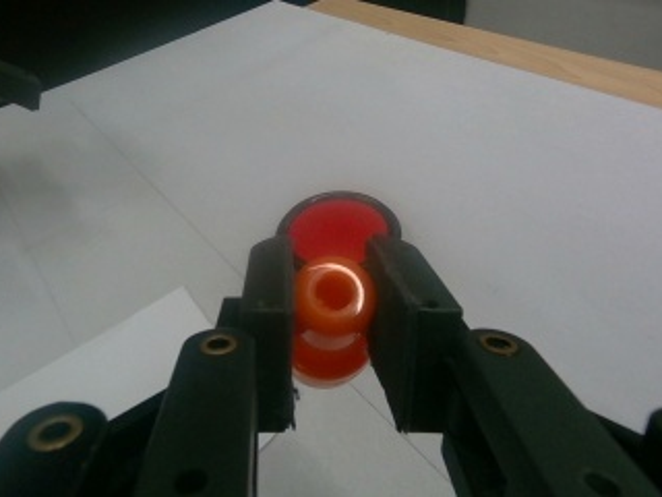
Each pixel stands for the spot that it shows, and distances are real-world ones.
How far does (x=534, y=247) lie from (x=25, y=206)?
34.0 centimetres

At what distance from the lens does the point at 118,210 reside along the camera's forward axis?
0.982 ft

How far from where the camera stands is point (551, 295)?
0.227 m

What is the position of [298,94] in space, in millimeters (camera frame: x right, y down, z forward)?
(-29, -135, 392)

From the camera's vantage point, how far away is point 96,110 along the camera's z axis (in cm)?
40.6

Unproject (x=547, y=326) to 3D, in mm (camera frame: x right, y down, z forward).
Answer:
(99, 36, 216)

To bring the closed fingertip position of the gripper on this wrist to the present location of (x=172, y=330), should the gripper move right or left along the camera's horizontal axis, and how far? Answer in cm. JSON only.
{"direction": "left", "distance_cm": 8.1}

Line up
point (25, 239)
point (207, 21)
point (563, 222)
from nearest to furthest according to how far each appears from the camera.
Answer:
point (563, 222)
point (25, 239)
point (207, 21)

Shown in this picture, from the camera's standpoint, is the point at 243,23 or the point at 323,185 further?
the point at 243,23

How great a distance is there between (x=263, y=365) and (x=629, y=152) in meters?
0.313

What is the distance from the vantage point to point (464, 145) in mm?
319

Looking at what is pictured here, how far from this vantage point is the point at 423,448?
18.0 cm

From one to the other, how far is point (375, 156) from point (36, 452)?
291 millimetres

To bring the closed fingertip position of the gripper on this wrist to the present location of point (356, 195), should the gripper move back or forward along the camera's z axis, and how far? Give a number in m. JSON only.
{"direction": "forward", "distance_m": 0.159}

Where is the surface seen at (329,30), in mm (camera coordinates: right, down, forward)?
(-2, -237, 487)

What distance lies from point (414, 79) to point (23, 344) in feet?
1.149

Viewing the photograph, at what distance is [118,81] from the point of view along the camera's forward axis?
44.4cm

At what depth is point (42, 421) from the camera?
5.5 cm

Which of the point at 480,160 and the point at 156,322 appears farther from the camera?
the point at 480,160

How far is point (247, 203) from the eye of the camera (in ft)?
0.963

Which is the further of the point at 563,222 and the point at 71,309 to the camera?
the point at 563,222

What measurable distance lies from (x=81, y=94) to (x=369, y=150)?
313 mm

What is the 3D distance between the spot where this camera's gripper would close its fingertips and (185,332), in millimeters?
140

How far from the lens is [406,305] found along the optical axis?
7.7 centimetres

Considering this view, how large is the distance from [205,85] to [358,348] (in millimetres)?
391

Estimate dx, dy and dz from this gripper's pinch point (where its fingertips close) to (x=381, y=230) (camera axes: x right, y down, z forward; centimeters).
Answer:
(2.8, -1.6, 13.6)

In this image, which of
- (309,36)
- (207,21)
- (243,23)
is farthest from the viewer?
(207,21)
